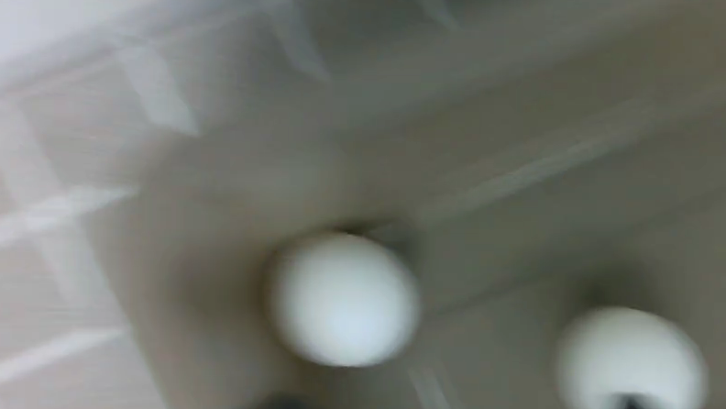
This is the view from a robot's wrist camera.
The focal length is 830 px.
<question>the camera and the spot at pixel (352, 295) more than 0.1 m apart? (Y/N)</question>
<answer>Y</answer>
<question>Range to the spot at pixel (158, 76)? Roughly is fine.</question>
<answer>0.28 m</answer>
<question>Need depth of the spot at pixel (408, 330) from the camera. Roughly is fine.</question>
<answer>0.28 m</answer>
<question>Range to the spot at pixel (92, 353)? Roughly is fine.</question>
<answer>0.27 m</answer>
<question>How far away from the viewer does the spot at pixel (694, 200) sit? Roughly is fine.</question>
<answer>0.29 m</answer>
